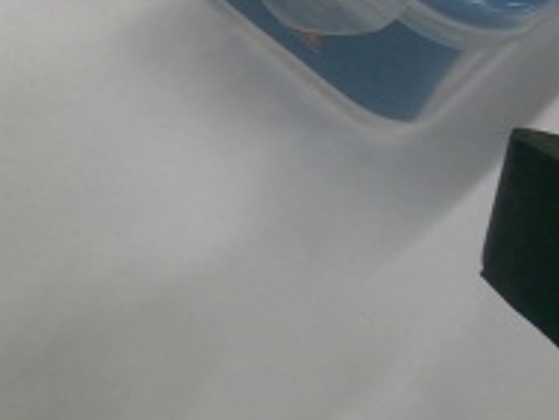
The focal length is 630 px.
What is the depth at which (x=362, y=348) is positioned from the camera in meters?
0.143

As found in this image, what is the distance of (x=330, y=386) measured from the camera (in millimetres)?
137

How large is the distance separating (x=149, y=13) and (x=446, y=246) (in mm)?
100

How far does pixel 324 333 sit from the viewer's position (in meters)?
0.142

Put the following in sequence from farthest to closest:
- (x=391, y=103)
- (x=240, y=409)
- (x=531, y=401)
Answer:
(x=391, y=103)
(x=531, y=401)
(x=240, y=409)

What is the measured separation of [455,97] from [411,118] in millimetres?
20

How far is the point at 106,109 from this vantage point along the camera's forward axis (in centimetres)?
15.3

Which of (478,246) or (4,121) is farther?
(478,246)

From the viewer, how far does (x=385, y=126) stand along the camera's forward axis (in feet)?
0.581

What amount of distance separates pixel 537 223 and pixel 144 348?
76mm

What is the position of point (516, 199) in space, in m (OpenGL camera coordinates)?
(0.032, 0.002, -0.097)

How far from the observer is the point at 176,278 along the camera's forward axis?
0.451 ft

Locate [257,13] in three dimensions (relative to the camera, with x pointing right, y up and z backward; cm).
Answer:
(-0.6, 5.6, -17.8)

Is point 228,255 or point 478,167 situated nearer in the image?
point 228,255

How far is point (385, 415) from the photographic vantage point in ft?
0.451

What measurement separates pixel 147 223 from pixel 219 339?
3.0cm

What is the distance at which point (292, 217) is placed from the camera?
6.08 inches

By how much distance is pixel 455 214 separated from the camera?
169mm

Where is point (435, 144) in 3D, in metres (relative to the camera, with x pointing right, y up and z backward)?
(0.040, 0.018, -0.179)

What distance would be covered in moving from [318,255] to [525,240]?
6.1cm

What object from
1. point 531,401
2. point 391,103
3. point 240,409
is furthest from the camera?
point 391,103

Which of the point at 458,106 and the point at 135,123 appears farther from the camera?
the point at 458,106

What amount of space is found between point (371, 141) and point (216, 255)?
56 millimetres
